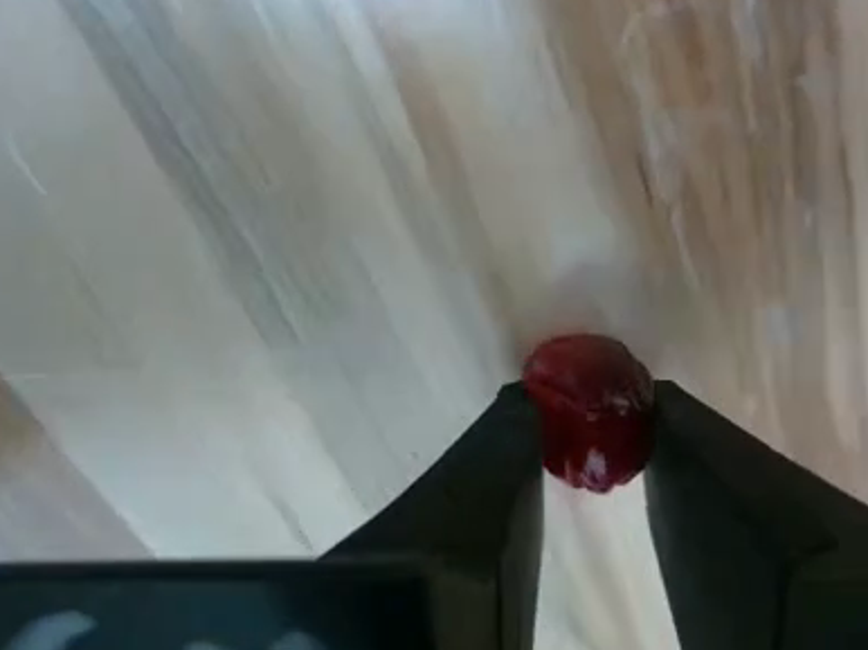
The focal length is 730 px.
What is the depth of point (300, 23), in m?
0.089
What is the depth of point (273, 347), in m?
0.113
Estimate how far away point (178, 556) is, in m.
0.137
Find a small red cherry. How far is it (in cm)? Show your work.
Position in the image: (588, 381)
Endpoints: (576, 336), (614, 485)
Apparent size = sqrt((614 - 576)^2 + (485 - 336)^2) = 154 px
Actual size: about 2.2 cm
Distance from the camera = focal length * actual size / apparent size = 730 * 2.2 / 154 = 10.4 cm
